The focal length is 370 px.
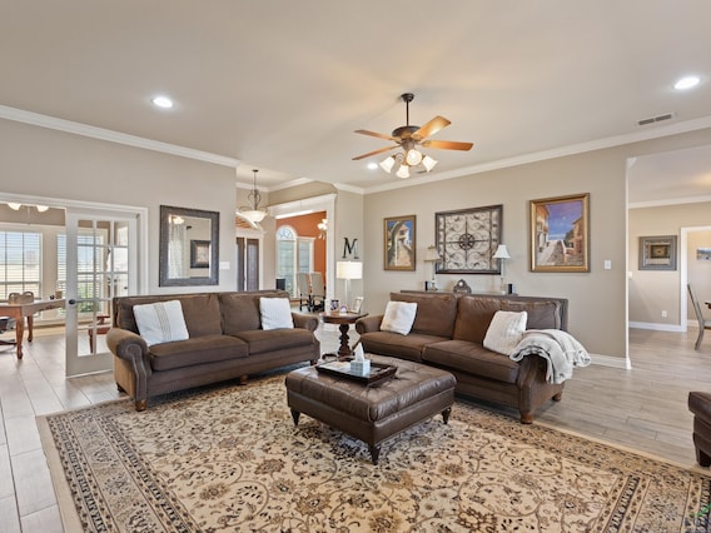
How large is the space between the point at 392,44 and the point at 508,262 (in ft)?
12.7

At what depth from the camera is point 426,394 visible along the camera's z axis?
263 cm

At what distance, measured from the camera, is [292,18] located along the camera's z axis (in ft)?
7.93

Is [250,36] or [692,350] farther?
[692,350]

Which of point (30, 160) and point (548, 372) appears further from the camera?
point (30, 160)

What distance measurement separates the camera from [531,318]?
12.0 feet

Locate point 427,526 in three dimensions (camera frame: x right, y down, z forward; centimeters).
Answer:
(35, 125, 176)

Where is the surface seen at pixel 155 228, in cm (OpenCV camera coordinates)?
(-262, -50, 486)

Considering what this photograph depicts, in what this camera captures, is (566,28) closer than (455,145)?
Yes

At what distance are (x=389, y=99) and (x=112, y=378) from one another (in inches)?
169

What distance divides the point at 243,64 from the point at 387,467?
10.4 ft

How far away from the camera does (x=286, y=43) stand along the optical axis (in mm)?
2681

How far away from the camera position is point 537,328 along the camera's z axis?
3.60 m

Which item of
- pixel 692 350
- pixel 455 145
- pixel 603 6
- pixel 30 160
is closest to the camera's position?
pixel 603 6

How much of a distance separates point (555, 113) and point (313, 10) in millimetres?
2806

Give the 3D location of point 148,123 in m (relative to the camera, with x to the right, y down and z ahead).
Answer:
(-2.35, -1.62, 4.19)

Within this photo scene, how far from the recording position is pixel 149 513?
6.14 ft

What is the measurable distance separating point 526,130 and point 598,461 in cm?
353

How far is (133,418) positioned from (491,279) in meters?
4.91

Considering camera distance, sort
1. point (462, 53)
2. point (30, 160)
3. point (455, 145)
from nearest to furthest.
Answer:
point (462, 53) → point (455, 145) → point (30, 160)

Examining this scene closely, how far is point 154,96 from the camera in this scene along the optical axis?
3540mm

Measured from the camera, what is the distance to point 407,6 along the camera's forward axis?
7.52 feet

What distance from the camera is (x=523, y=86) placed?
328 cm
